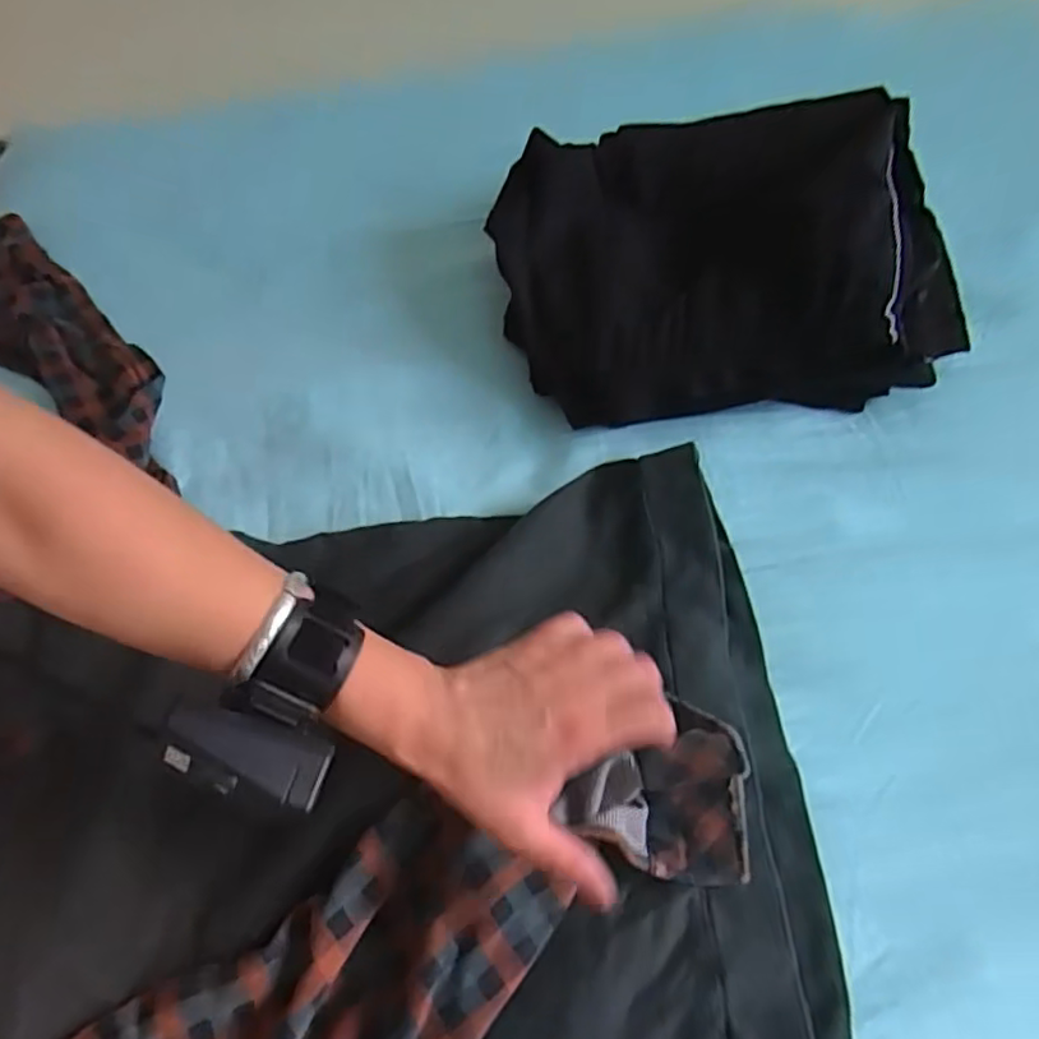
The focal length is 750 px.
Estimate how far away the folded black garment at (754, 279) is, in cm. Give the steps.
Edge pixels: (506, 310), (949, 256)
Real size ≈ 35.3 cm
Size in pixels = √((949 - 506)² + (310 - 256)²) = 446 px
Depth = focal length · real size / size in pixels = 750 · 35.3 / 446 = 59.4 cm
